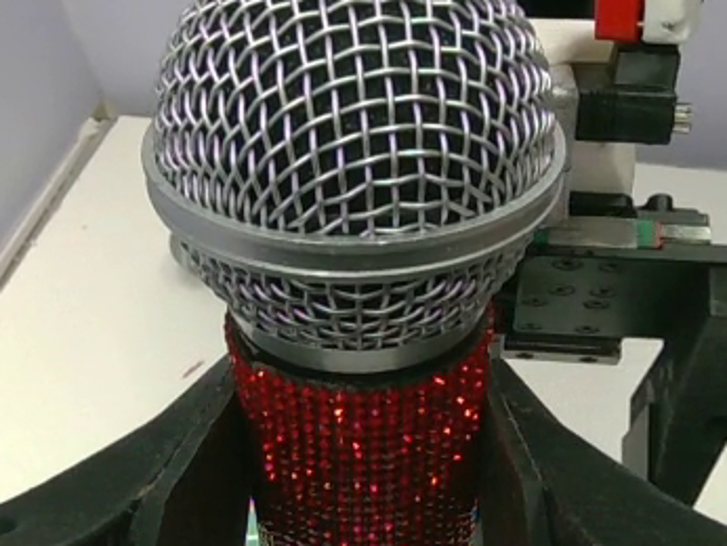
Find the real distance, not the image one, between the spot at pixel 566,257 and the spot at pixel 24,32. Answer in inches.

27 inches.

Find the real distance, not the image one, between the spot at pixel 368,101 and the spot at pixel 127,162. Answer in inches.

30 inches.

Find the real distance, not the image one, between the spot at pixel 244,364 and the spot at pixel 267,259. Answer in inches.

1 inch.

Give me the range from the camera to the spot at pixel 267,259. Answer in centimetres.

9 centimetres.

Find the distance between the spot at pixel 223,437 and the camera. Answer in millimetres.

117 millimetres.

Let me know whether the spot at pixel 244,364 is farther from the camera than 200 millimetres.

No.

